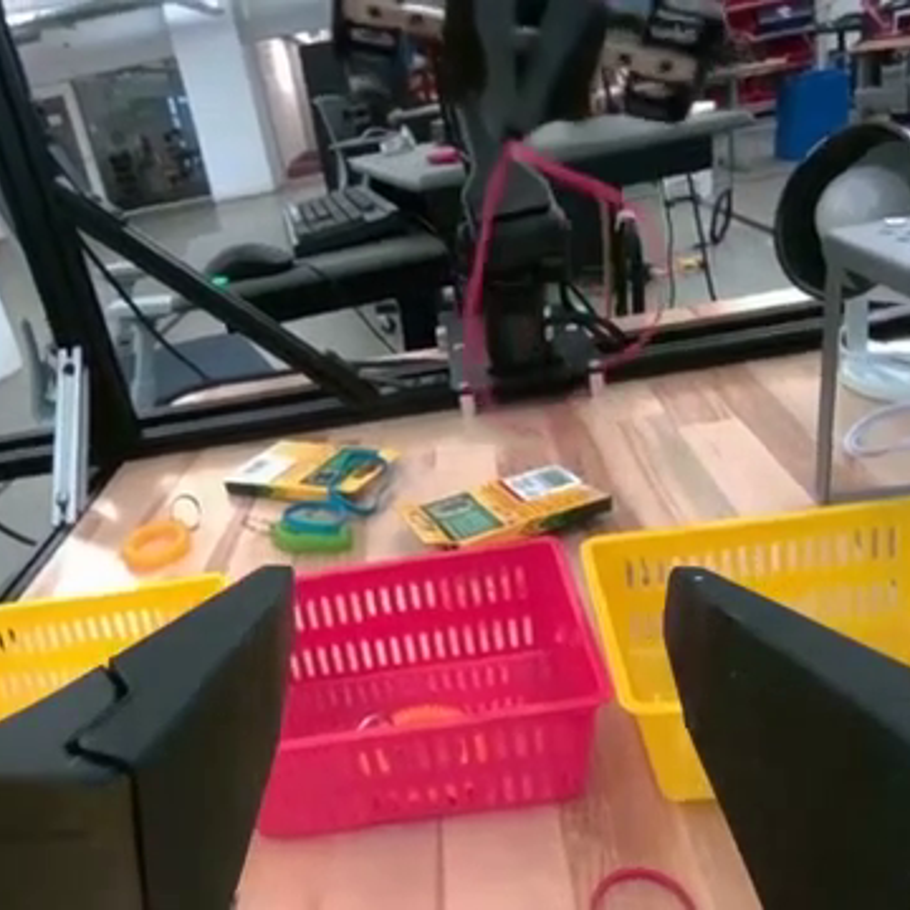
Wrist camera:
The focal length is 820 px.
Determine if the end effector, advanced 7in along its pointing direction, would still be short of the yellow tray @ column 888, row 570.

Yes

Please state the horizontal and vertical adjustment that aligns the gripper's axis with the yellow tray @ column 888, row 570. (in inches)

7.9 right, 4.5 down

